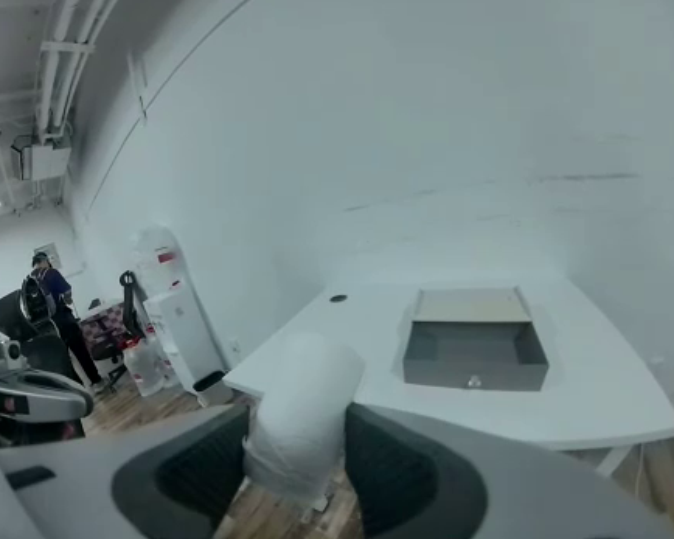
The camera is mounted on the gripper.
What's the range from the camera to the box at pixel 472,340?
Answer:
Roughly 449 mm.
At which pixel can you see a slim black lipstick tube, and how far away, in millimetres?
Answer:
No slim black lipstick tube visible.
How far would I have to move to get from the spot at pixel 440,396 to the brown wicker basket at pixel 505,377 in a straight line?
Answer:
Can't see any brown wicker basket.
